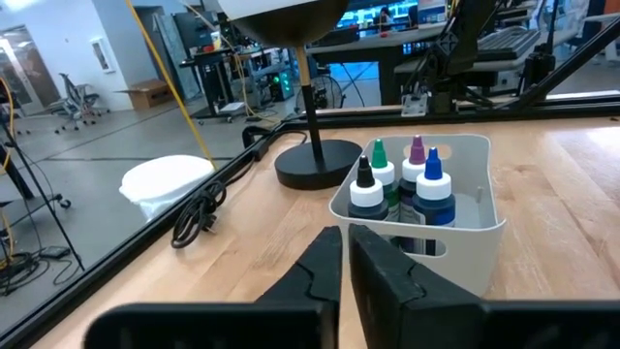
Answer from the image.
[request] Estimate depth: point (209,224). Use meters. No need to be exact.
[reply] 0.4 meters
[request] What's the z-distance of point (352,102) from the camera? Use meters. No need to be exact.
[reply] 3.1 meters
[request] how far away is point (290,157) from the camera in this shot
Use meters. No need to be exact.
[reply] 0.6 meters
[request] Under 1 meter from the camera, point (135,214)?
[reply] nope
[request] Work out which of point (79,185) and point (89,216) is closer to the camera.
[reply] point (89,216)
[request] What's the camera's distance to point (539,49)? Use meters. No need to be exact.
[reply] 0.7 meters
